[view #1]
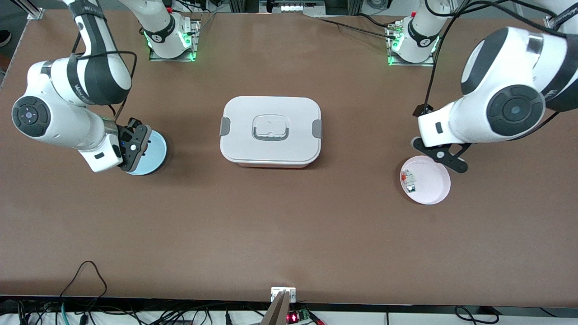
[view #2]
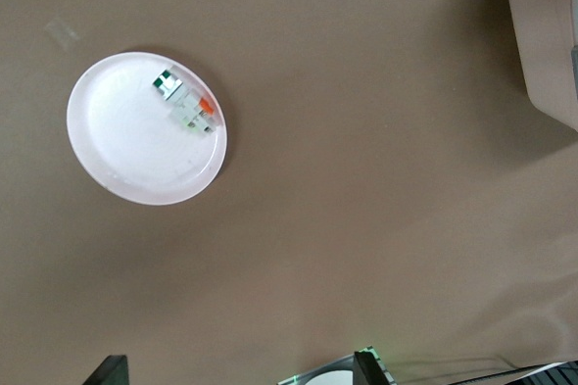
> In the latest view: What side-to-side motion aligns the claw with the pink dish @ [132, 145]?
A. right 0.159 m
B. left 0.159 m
B.
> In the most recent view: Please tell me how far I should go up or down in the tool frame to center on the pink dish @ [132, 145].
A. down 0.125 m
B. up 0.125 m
B.
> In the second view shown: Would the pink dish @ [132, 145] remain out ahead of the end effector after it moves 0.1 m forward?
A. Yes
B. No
A.
